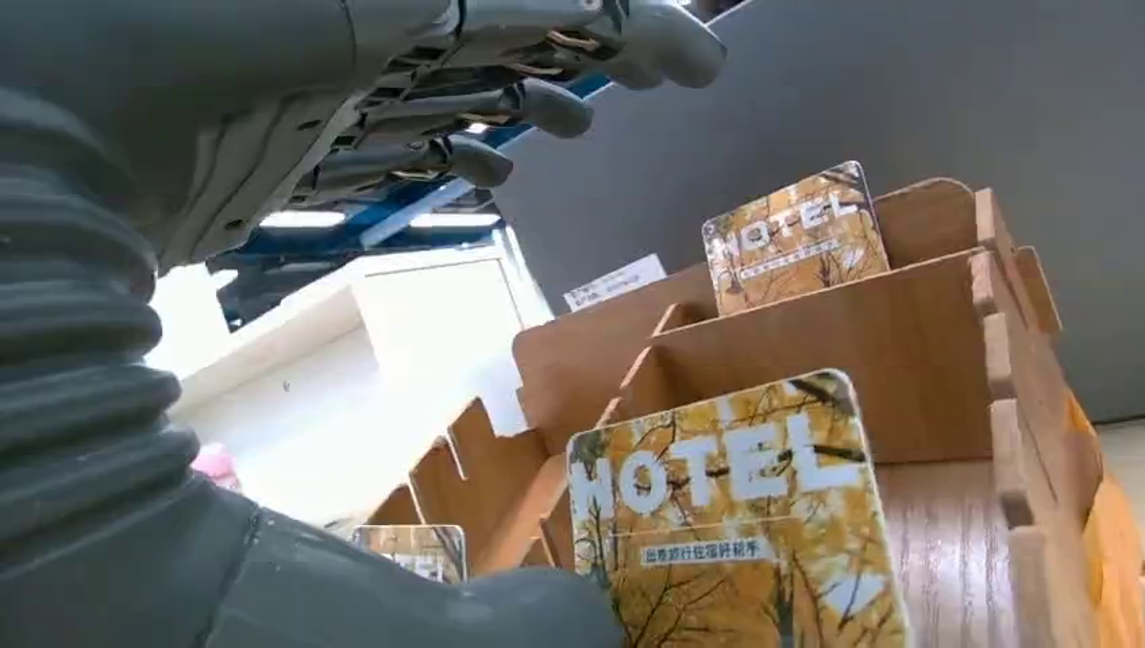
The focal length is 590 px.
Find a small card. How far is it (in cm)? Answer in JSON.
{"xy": [793, 243], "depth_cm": 16.2}
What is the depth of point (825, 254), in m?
0.15
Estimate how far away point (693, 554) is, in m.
0.08
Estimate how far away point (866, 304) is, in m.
0.14
